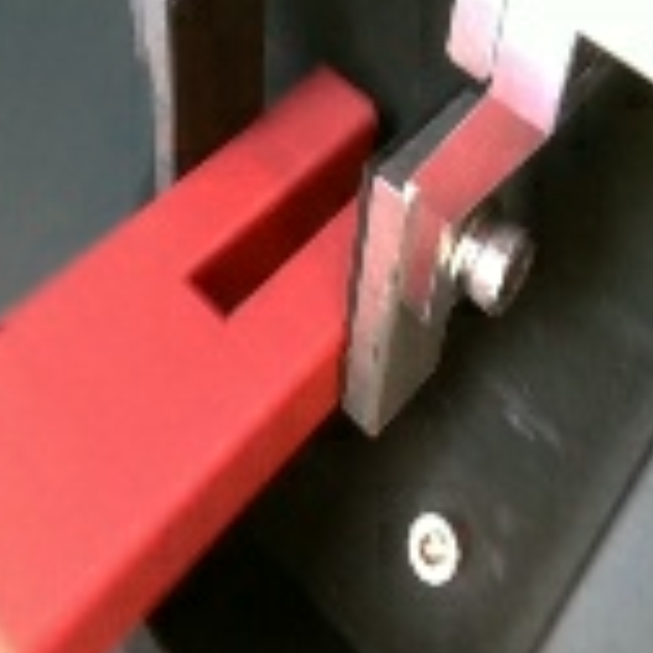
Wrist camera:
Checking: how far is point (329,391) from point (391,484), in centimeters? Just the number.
3.3

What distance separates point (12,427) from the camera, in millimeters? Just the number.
116

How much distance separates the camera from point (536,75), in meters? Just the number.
0.107

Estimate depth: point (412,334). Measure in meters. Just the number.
0.130

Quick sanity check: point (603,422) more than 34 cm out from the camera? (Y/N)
N

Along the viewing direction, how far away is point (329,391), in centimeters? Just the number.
13.8

